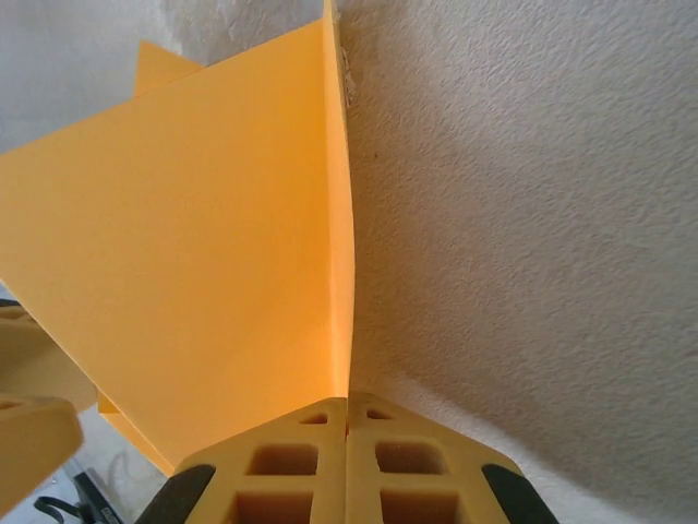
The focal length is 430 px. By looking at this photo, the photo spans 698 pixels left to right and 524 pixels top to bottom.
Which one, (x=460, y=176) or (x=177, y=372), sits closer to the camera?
(x=460, y=176)

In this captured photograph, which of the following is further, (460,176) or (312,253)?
(312,253)

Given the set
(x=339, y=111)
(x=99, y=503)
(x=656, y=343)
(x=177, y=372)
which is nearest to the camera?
(x=656, y=343)

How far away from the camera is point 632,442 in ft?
0.242

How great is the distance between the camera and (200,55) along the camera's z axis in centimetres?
12.6

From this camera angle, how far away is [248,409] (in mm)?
115

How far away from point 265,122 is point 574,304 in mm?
73

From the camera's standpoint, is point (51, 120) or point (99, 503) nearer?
point (51, 120)

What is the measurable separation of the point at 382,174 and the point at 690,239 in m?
0.055

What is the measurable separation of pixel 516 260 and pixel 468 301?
1.4 centimetres

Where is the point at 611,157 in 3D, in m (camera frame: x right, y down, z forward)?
(0.040, -0.015, 0.065)

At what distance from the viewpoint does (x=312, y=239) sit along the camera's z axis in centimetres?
10.3

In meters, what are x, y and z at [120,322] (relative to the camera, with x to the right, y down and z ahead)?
(-0.057, 0.016, 0.108)

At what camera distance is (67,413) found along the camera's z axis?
0.385ft

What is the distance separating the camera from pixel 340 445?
6.9 cm

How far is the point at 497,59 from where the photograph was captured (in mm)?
72

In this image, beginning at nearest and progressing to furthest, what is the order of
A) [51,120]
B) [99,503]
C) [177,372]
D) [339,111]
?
[339,111]
[177,372]
[51,120]
[99,503]

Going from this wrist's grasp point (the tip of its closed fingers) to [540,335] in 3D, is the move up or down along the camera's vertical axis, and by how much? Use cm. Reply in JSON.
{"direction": "up", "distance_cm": 2.0}

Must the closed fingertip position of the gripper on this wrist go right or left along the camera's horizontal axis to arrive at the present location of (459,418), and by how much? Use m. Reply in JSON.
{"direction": "right", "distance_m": 0.025}

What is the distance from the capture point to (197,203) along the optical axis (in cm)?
10.1

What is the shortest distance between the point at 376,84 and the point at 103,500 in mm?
507

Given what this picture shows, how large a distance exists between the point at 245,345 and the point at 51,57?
0.191 meters

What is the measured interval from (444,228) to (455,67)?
0.030 meters

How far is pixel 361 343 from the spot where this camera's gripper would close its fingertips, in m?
0.023

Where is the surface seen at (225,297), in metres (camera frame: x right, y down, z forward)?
(-0.030, 0.009, 0.107)

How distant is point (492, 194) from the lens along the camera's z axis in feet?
0.258

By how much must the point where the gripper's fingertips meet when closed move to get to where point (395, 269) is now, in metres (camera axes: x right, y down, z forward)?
(0.011, -0.032, 0.005)
